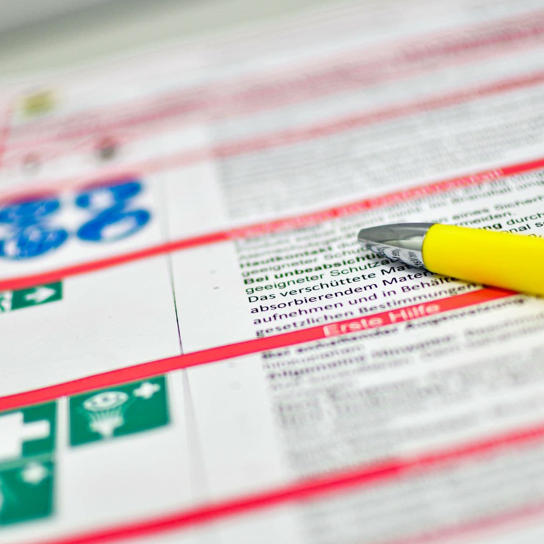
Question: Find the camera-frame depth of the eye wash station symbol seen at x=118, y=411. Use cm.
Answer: 19 cm

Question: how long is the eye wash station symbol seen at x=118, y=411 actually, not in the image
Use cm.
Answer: 2 cm

